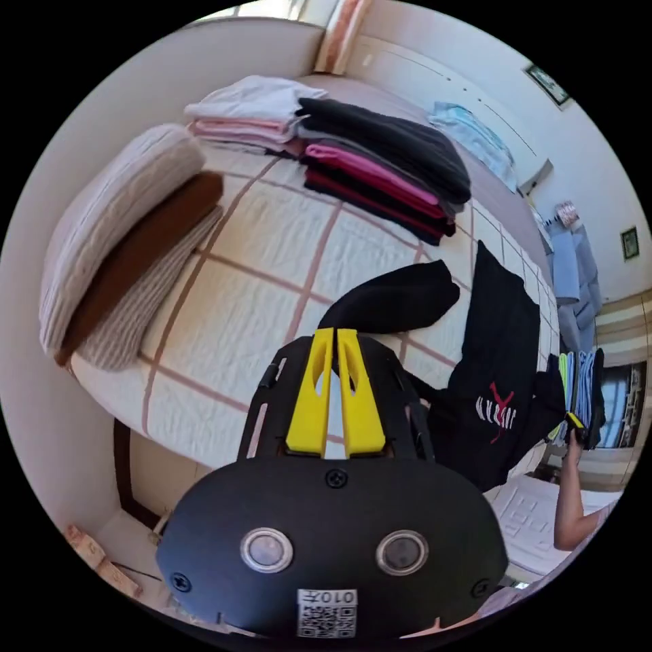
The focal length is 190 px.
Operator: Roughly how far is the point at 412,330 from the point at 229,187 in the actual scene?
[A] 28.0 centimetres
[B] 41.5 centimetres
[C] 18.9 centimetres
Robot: [B]
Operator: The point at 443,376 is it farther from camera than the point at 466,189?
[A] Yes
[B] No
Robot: [A]
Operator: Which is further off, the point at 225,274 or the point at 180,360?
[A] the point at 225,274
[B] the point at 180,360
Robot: [A]
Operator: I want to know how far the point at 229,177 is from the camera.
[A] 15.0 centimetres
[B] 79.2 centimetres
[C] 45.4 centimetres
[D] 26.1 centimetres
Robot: [D]
